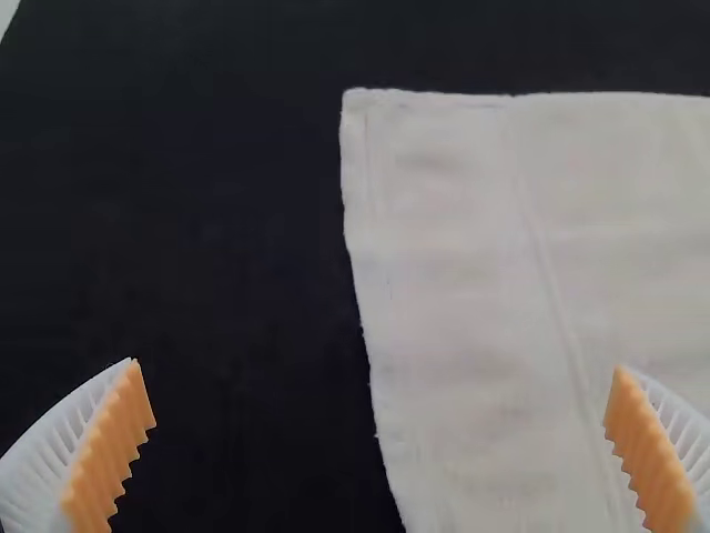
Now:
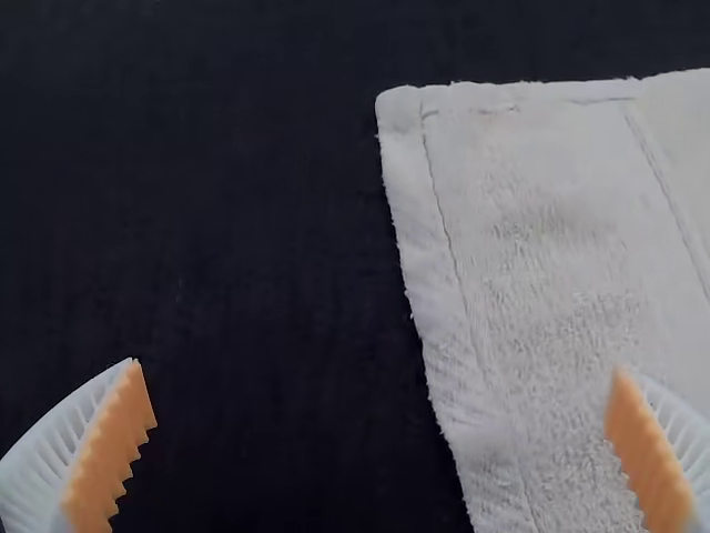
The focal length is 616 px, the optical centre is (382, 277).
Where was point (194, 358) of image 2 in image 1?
[223, 207]
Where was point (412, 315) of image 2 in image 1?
[340, 199]
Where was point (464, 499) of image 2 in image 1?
[352, 288]
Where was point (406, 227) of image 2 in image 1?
[345, 158]
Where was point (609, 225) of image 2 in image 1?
[462, 171]
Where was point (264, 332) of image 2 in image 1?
[262, 198]
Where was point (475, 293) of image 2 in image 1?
[376, 193]
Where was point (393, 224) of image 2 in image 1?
[339, 156]
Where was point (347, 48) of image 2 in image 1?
[331, 63]
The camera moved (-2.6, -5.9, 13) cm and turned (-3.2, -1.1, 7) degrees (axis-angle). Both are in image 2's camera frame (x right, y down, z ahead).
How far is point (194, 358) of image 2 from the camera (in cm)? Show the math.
Same point in image 1: (223, 207)
Lens distortion: too large to triangulate
Depth by eye ≈ 14.4 cm
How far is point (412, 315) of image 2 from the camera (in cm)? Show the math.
Same point in image 1: (340, 199)
Lens distortion: small
With the camera's turn undone = (340, 199) rotated by (3.2, 1.1, -7) degrees = (340, 169)
Shift in y = 169 - 315 = -146 px
Pixels from centre = 169 - 277 = -108 px
Depth = (focal length × move down - pixels from centre × move ahead) / shift = (616 × (-5.9) - (-108) × 13) / (-146) = (-3634.4 - (-1404)) / (-146) = -2230.4 / (-146) = 15.3 cm
